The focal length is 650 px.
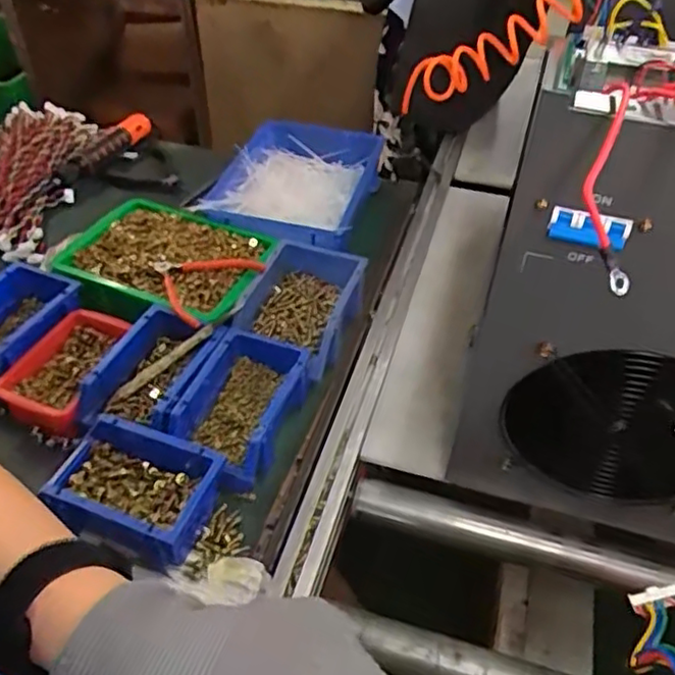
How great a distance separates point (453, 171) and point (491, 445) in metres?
0.682

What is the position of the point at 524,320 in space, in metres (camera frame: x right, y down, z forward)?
(0.159, -0.014, 0.552)

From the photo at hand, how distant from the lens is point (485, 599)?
78.8 centimetres

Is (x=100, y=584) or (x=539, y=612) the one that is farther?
(x=539, y=612)

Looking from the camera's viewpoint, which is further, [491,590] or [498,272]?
[491,590]

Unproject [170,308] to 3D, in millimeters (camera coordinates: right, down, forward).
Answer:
(-198, -34, 769)

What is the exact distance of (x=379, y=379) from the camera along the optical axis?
824mm

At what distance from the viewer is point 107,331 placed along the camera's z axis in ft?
2.587

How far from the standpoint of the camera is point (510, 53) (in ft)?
3.189

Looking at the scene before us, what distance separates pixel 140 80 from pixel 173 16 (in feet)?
0.928

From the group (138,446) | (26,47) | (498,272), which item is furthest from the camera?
(26,47)

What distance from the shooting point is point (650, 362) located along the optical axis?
1.681ft

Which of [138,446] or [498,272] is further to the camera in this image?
[138,446]

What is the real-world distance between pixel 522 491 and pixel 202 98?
6.531 ft

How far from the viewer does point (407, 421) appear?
0.775m

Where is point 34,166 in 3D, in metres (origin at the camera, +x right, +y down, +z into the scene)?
(-0.507, -0.285, 1.083)

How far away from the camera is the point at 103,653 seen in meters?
0.239

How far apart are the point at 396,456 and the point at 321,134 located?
58.2cm

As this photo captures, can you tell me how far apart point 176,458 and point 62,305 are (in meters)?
0.281

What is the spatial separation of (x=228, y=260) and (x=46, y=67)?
2.033 metres

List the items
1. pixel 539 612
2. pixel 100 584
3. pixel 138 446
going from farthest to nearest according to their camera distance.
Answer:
pixel 539 612 > pixel 138 446 > pixel 100 584

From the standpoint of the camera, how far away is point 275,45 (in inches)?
74.65

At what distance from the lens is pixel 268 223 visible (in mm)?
897
